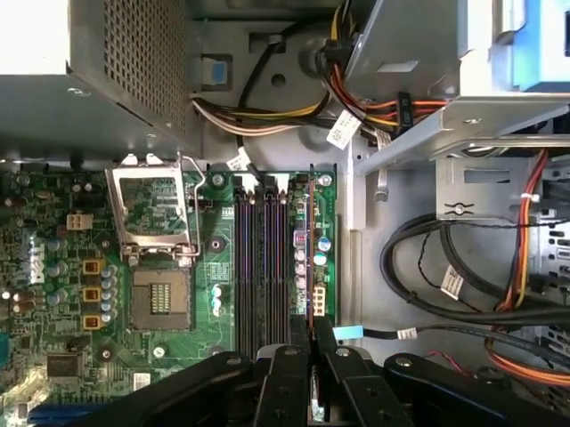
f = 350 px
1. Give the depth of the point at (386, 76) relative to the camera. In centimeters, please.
19.2 centimeters
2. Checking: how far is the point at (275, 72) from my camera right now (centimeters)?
24.6 centimeters
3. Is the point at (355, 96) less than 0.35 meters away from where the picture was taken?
yes
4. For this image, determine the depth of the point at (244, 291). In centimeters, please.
23.1 centimeters
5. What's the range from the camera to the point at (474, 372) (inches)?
9.4 inches
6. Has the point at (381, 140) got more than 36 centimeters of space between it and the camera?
no
